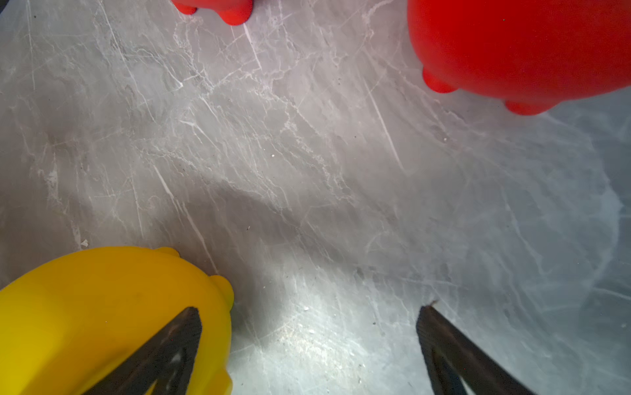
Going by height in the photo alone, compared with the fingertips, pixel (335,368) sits lower.
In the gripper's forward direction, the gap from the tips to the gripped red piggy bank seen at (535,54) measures 1.2 inches.
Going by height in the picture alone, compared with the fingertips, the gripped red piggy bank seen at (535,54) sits higher.
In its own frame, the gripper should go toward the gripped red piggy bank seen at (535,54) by 3.2 inches right and 3.7 inches up.
